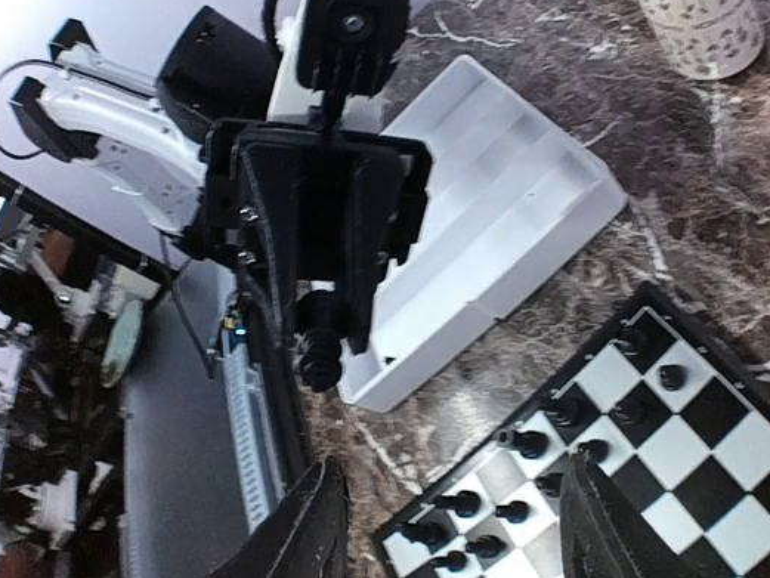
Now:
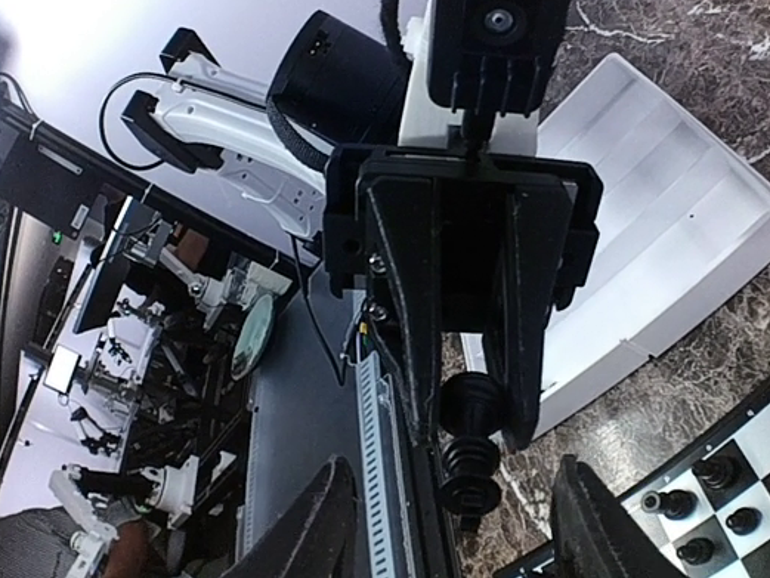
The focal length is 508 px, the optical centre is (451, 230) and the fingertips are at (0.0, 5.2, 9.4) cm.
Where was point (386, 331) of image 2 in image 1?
[255, 271]
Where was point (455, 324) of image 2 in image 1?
[310, 272]
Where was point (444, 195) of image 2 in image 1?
[304, 159]
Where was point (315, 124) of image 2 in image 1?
[196, 105]
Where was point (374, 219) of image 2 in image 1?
[246, 176]
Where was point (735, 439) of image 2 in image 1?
[577, 381]
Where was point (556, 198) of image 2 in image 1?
[391, 165]
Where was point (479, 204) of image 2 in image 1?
[332, 170]
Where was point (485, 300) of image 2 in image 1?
[333, 251]
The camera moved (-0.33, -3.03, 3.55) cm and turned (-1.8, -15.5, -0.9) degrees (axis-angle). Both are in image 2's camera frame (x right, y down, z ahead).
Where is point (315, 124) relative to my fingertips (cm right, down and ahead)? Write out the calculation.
Same point in image 1: (196, 105)
Lens distortion: too large to triangulate
Estimated depth ≈ 23.4 cm
Right of the camera ≈ -6.5 cm
Down from the camera ≈ -5.1 cm
From the fingertips = (right, down, depth) - fingertips = (-6.5, -5.1, 23.4) - (0.0, 5.2, 9.4) = (-6.5, -10.3, 14.0) cm
Between the fingers? no
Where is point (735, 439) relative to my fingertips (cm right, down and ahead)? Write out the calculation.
Same point in image 1: (577, 381)
Lens distortion: too large to triangulate
Estimated depth ≈ 23.9 cm
Right of the camera ≈ 16.0 cm
Down from the camera ≈ 11.8 cm
From the fingertips = (right, down, depth) - fingertips = (16.0, 11.8, 23.9) - (0.0, 5.2, 9.4) = (16.0, 6.6, 14.5) cm
Between the fingers? no
